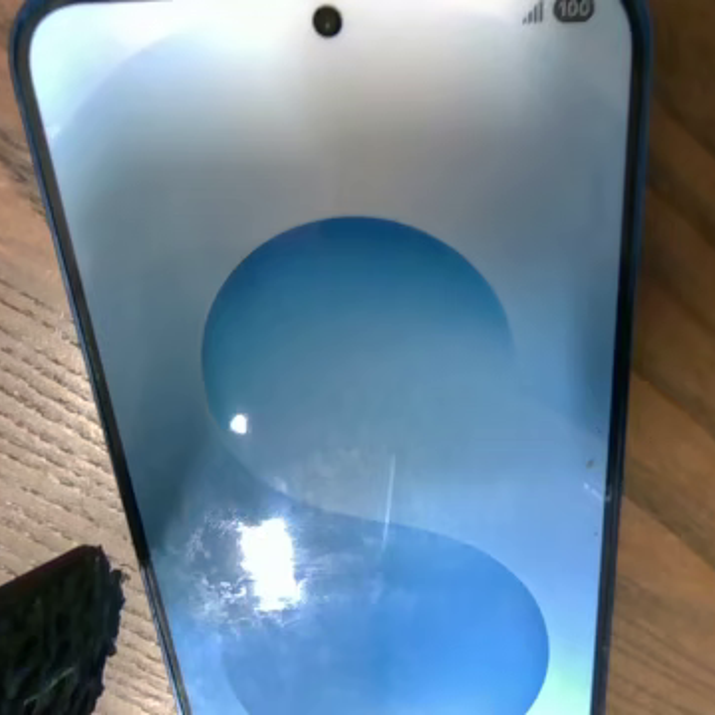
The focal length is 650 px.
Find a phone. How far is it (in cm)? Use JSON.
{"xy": [340, 175], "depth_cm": 7.9}
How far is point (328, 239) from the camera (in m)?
0.082
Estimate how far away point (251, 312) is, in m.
0.085
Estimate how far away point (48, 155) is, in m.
0.078
